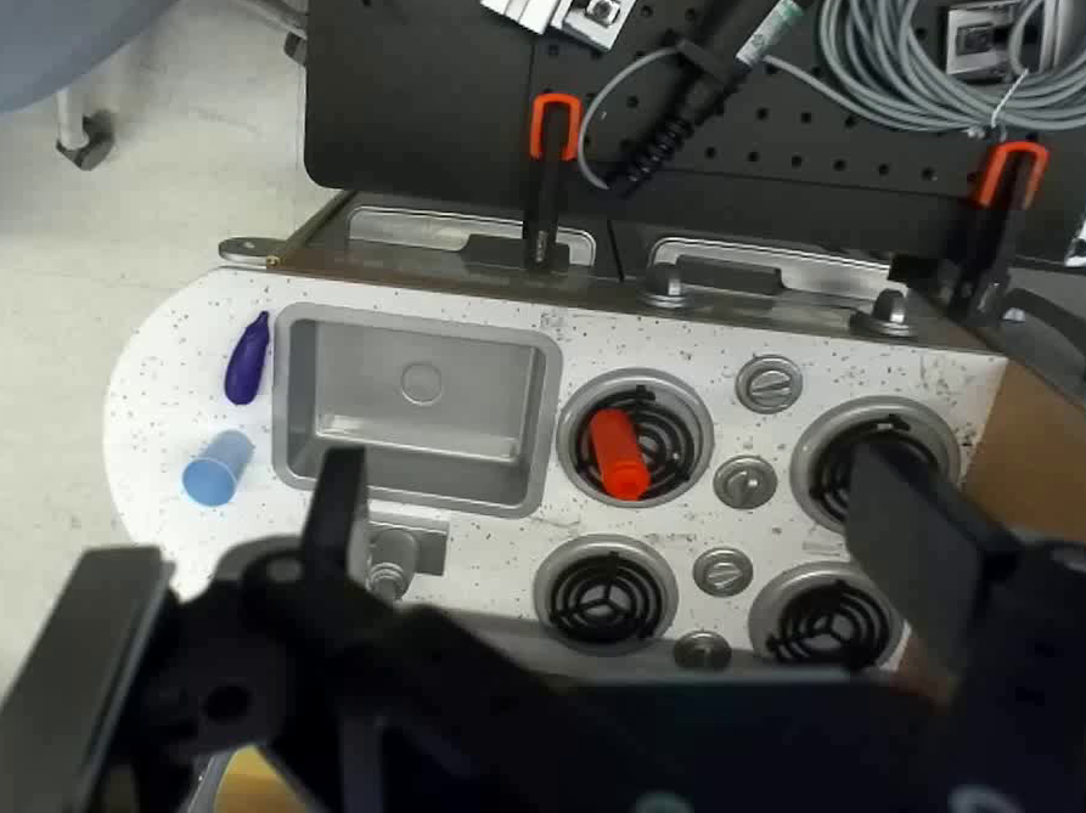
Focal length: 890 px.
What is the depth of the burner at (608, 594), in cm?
80.7
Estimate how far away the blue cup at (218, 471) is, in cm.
81.3
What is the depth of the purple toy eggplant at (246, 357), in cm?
78.8
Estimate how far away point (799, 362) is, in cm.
73.7
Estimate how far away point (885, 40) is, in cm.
49.3
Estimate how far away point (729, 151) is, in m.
0.543
